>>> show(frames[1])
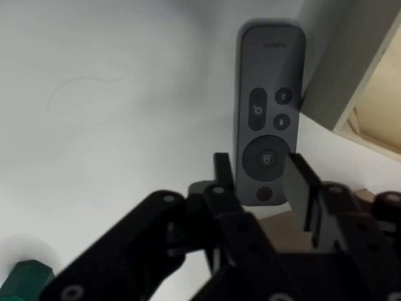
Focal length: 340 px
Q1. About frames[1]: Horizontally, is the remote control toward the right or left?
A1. right

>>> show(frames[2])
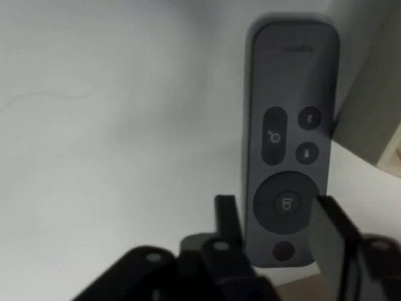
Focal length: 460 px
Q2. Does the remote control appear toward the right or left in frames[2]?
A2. right

